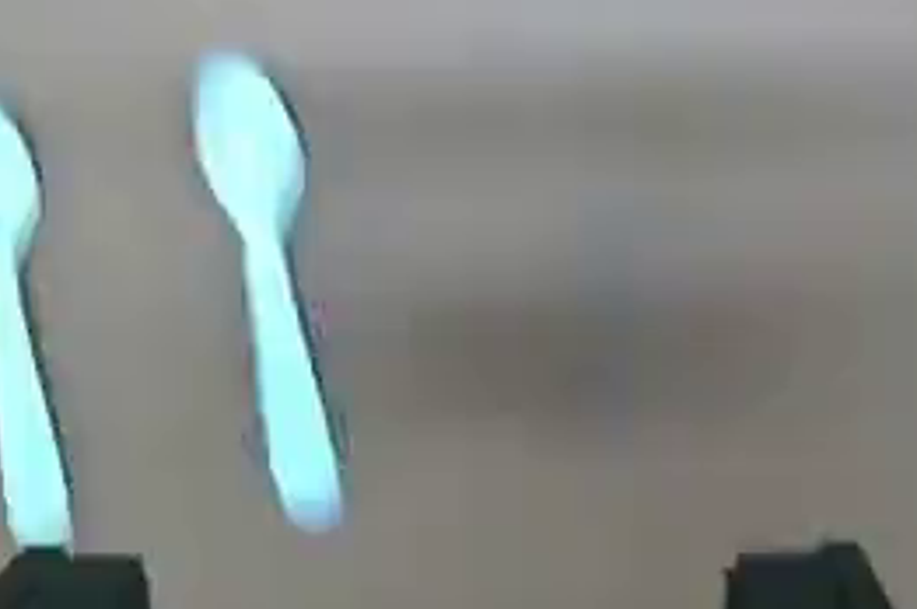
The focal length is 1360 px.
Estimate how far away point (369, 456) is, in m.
0.465
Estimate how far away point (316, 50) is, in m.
0.449
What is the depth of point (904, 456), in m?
0.458
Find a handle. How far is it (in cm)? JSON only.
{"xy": [299, 439], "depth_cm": 46.5}
